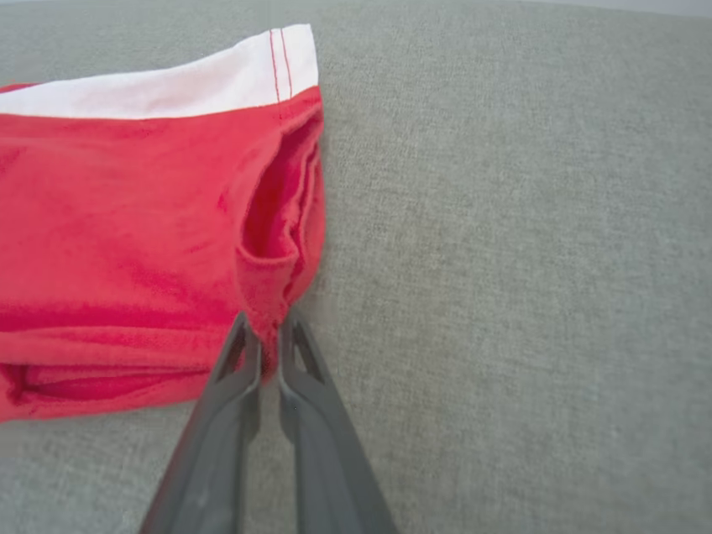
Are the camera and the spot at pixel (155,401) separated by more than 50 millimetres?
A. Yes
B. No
A.
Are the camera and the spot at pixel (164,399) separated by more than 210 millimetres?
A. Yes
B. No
B.
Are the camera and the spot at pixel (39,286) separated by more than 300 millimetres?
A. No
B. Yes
A.
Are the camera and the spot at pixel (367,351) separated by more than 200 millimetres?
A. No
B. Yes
A.
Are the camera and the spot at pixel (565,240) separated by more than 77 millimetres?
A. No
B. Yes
B.
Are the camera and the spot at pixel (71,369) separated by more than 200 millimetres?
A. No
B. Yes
A.
